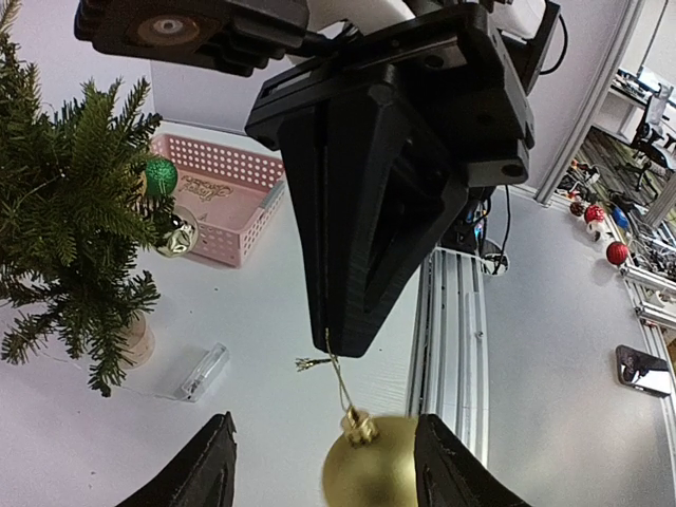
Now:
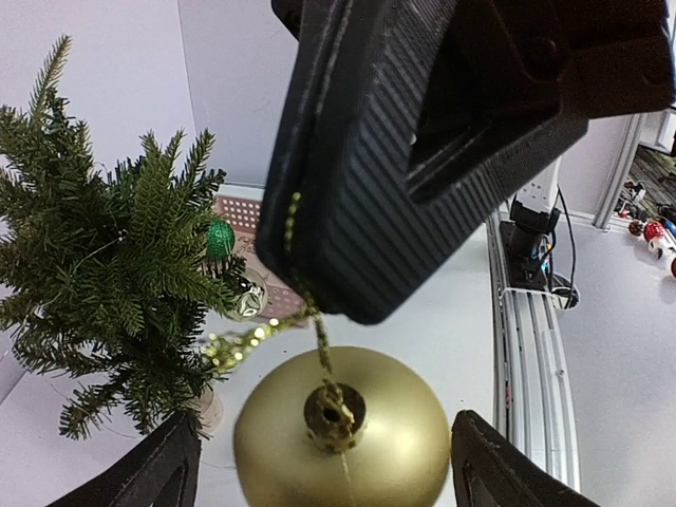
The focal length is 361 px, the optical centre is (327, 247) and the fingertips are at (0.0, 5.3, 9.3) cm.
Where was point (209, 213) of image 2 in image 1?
[146, 154]
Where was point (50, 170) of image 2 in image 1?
[1, 111]
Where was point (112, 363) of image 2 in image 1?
[51, 294]
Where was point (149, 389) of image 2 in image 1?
[81, 317]
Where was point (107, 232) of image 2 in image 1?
[49, 170]
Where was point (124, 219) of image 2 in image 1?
[65, 157]
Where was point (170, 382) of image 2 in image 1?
[102, 312]
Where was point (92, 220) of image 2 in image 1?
[36, 158]
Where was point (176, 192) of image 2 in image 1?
[113, 134]
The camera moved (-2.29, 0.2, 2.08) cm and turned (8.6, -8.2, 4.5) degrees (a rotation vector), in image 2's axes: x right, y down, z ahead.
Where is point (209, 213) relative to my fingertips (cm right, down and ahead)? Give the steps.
Same point in image 1: (146, 154)
Lens distortion: too large to triangulate
Depth ≈ 27.8 cm
Right of the camera ≈ -9.5 cm
Down from the camera ≈ -2.7 cm
From the fingertips = (right, down, depth) − fingertips = (-9.5, -2.7, 27.8) − (0.0, 5.3, 9.3) = (-9.5, -8.0, 18.5) cm
Between the fingers? no
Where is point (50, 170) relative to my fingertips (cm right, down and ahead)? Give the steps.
Same point in image 1: (1, 111)
Lens distortion: too large to triangulate
Depth ≈ 19.2 cm
Right of the camera ≈ -19.0 cm
Down from the camera ≈ -5.3 cm
From the fingertips = (right, down, depth) − fingertips = (-19.0, -5.3, 19.2) − (0.0, 5.3, 9.3) = (-19.0, -10.6, 9.9) cm
Between the fingers? no
